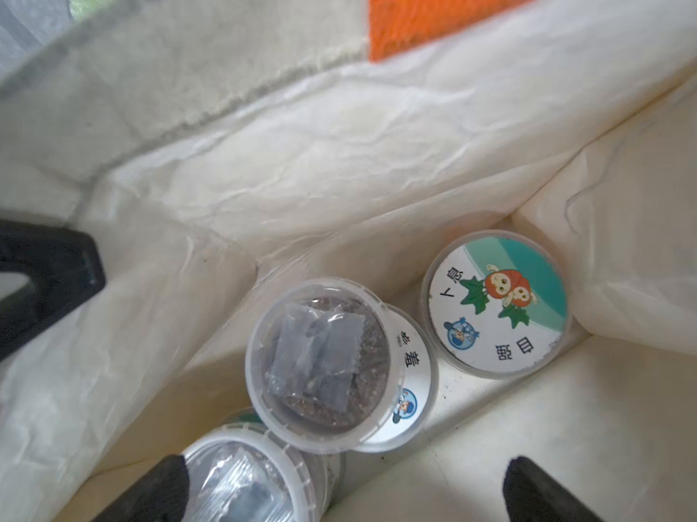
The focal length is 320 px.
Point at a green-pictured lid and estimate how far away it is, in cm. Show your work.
Pixel: (496, 309)
Endpoints: (423, 322), (564, 288)
Span in pixels = √((564 - 423)² + (322 - 288)²) = 145 px
Physical span ≈ 8.2 cm
Depth = focal length · physical span / span in pixels = 320 · 8.2 / 145 = 18.1 cm
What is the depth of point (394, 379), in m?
0.13
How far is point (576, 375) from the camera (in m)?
0.22
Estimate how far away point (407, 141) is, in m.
0.09
